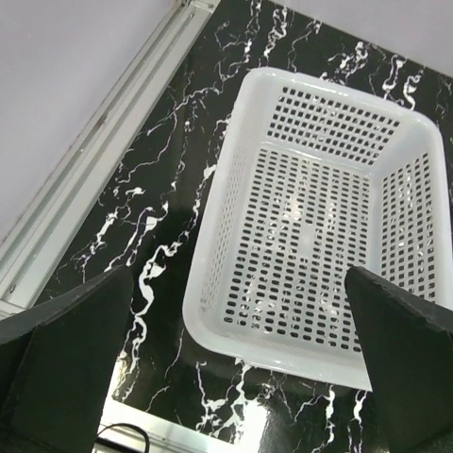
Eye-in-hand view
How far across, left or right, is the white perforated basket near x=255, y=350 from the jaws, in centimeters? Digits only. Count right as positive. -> +0.9
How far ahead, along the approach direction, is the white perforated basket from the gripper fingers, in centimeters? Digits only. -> 4.3
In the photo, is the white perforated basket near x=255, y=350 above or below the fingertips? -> below
